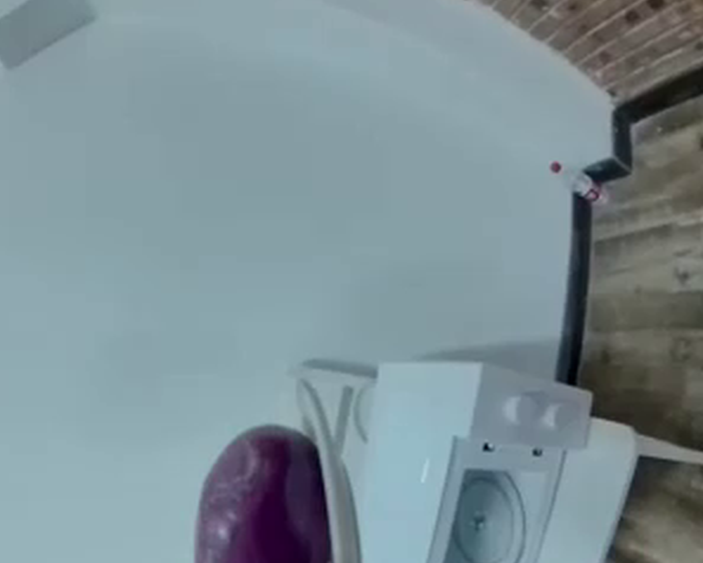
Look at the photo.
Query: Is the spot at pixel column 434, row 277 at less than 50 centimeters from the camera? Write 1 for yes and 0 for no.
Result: 0
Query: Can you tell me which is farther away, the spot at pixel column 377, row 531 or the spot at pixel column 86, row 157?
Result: The spot at pixel column 86, row 157 is the farther one.
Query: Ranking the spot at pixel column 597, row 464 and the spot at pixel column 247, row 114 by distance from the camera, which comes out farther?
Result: The spot at pixel column 247, row 114 is the more distant one.
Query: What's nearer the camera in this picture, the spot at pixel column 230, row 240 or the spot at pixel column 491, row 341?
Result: Looks like the spot at pixel column 230, row 240.
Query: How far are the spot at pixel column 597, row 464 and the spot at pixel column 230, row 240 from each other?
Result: roughly 74.4 centimeters
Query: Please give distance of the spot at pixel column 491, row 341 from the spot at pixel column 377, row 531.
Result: Roughly 52.6 centimeters.
